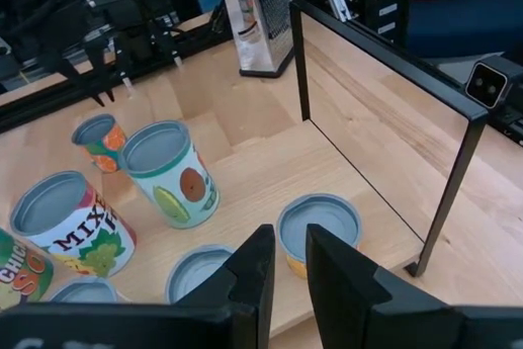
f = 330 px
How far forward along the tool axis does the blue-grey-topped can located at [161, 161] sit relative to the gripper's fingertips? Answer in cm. Approx. 16.8cm.
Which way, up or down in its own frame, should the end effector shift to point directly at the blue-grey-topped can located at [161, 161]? Go down.
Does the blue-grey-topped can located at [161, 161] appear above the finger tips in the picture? Yes.
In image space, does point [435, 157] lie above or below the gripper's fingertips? In the 2D image, point [435, 157] is above the gripper's fingertips.
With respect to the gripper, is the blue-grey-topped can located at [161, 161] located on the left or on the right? Left, as far as I can tell.
